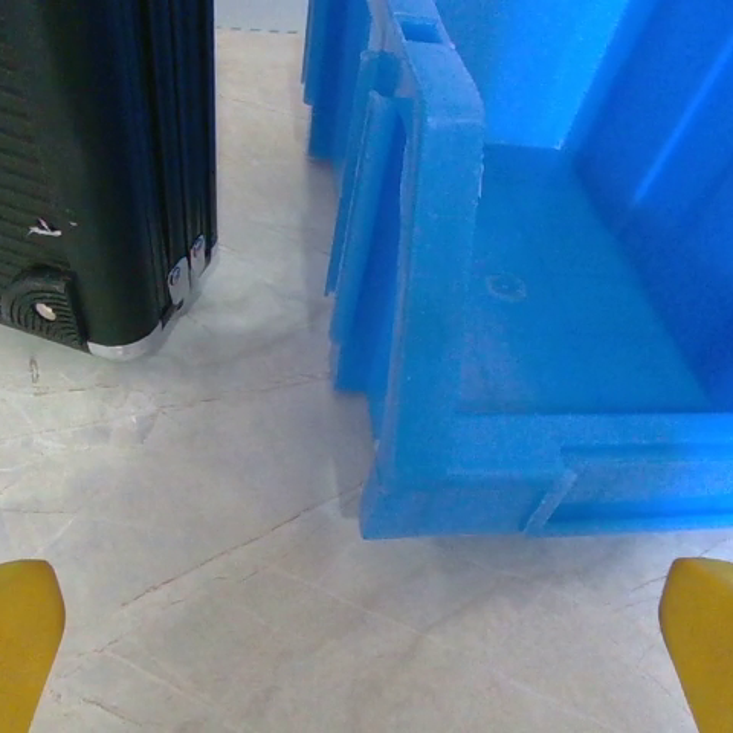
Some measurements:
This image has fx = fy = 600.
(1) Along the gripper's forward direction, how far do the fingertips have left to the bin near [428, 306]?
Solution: Roughly 4.2 centimeters.
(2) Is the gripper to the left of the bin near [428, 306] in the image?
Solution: Yes
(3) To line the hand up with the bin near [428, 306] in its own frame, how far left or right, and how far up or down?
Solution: 1.4 centimeters right, 3.2 centimeters up.
